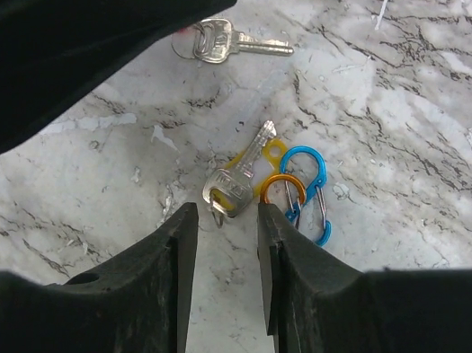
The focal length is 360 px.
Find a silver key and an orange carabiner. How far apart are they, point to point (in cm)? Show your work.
Silver key: at (220, 40), depth ≈ 18.7 cm
Orange carabiner: at (282, 177), depth ≈ 17.7 cm
Difference across the image ≈ 7.9 cm
Depth difference = 18.7 - 17.7 = 1.0 cm
Total distance = √(difference across the image² + depth difference²) = √(7.9² + 1.0²) = 8.0 cm
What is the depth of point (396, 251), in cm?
17.3
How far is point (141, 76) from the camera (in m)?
0.20
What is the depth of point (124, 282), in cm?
6.9
